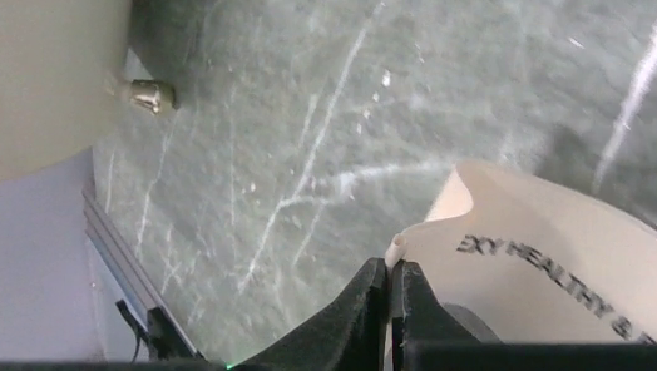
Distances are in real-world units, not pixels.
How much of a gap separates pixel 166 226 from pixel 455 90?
1.149 ft

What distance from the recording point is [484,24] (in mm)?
186

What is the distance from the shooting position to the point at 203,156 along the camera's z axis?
398mm

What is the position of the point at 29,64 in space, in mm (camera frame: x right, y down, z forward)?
(-151, -62, 306)

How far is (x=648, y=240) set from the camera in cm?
15.1

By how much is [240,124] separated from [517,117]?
201mm

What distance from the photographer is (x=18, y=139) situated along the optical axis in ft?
1.086

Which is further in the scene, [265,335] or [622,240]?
[265,335]

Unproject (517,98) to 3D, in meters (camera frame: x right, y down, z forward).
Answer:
(0.065, -0.030, 0.181)

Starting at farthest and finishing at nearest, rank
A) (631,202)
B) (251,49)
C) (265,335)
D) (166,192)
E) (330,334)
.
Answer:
(166,192) > (265,335) > (251,49) > (631,202) > (330,334)

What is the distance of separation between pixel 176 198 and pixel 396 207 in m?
0.262

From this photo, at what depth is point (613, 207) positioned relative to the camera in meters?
0.159

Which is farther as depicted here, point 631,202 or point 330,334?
point 631,202

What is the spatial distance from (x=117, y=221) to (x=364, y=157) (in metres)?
0.433

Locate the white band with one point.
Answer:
[626, 295]

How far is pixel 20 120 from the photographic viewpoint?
324 mm

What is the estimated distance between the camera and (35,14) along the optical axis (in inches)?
11.40

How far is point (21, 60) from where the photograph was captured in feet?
0.989
